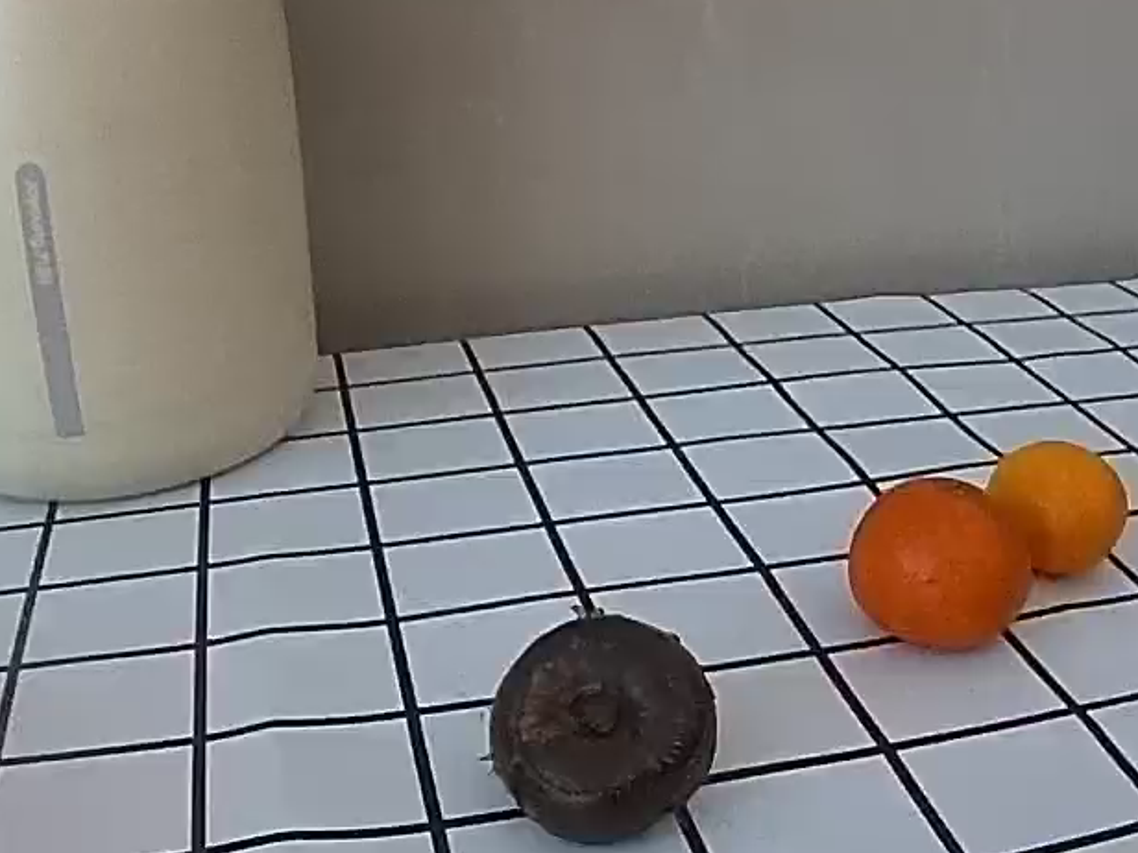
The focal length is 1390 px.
3 cm of clearance, enough for the dark round fruit?
No
Can you tell how far the dark round fruit is from the camera, in centimetres?
25.8 cm
